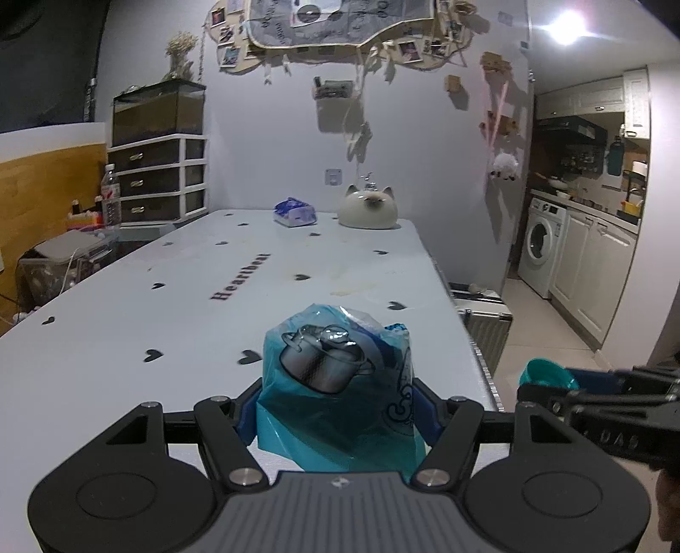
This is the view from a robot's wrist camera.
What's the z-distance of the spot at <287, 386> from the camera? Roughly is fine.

121 millimetres.

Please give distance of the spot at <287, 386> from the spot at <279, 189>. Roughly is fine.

1043 millimetres.

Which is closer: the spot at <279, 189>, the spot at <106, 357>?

The spot at <106, 357>.

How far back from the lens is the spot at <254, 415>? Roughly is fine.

118 millimetres.

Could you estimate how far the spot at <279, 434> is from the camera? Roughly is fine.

117 millimetres.

